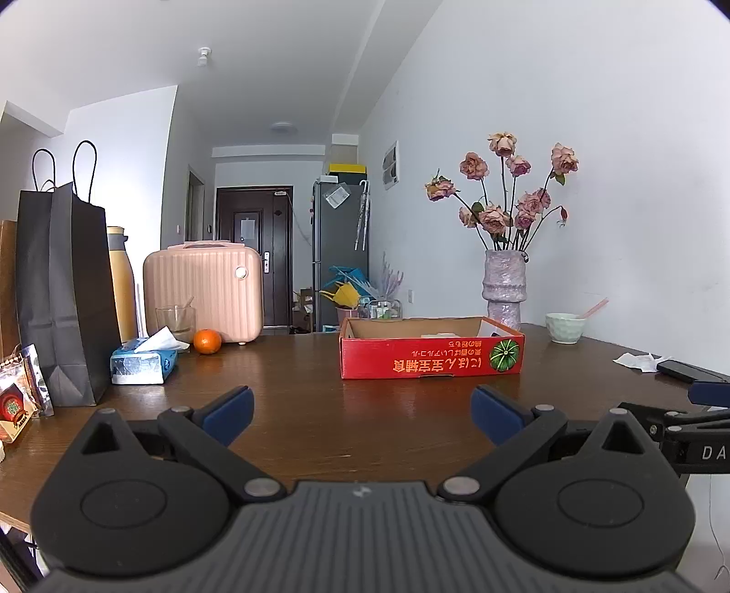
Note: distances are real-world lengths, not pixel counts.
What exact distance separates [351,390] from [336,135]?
13.361ft

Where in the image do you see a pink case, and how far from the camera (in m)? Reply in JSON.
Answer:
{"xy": [205, 290], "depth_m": 0.745}

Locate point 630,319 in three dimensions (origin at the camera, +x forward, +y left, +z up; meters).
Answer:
(0.685, -0.693, -0.043)

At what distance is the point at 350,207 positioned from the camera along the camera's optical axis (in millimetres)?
3419

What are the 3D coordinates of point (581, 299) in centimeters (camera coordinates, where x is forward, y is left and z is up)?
(86.7, -65.0, 1.2)

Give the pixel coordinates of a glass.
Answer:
[176,322]

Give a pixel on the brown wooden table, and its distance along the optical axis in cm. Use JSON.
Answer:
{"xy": [320, 411], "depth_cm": 43.4}

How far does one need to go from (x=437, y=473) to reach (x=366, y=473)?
0.07 meters

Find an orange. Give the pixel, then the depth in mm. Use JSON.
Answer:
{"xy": [206, 341], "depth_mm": 684}

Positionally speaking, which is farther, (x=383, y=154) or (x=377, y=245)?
(x=377, y=245)

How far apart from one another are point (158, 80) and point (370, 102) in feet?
7.03

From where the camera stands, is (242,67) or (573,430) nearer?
(573,430)

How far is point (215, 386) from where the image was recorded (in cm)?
50.7

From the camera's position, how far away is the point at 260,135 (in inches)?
158.47

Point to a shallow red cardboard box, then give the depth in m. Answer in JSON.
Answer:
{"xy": [431, 358], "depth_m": 0.559}

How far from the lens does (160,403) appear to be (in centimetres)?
41.5

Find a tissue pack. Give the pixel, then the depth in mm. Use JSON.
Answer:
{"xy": [142, 361], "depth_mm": 476}

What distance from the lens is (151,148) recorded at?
2.43 meters

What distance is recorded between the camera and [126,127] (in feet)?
7.61

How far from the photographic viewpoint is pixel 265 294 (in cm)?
501.7

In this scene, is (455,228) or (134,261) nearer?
(455,228)

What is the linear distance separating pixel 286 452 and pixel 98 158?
136.10 inches

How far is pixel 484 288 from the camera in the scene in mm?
971
